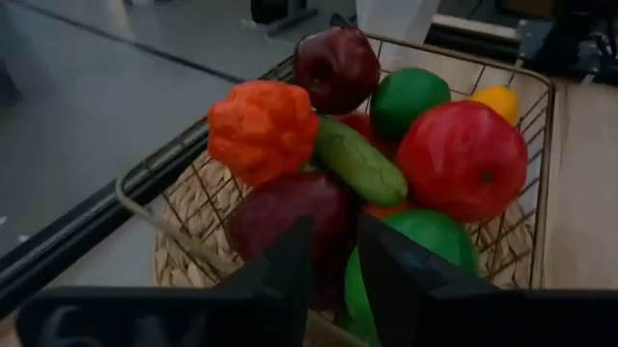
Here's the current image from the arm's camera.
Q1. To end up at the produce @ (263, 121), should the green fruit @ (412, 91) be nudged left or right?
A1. left

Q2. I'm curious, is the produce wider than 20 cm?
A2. no

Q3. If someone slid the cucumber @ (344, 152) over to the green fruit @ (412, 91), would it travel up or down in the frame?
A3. up

